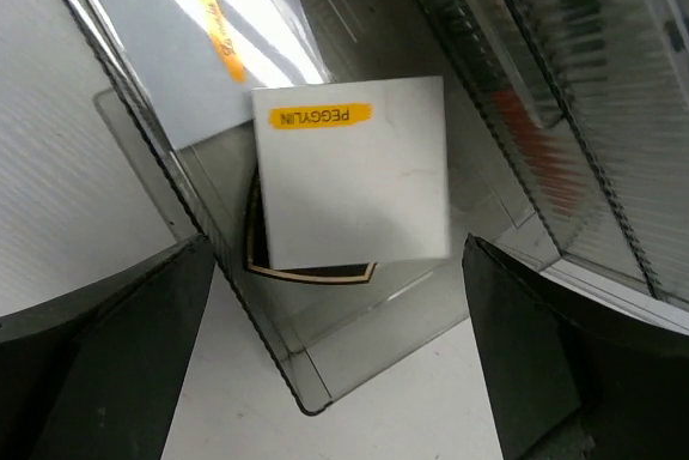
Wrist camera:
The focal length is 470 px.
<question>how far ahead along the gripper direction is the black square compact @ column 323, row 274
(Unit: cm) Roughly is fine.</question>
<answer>3 centimetres</answer>
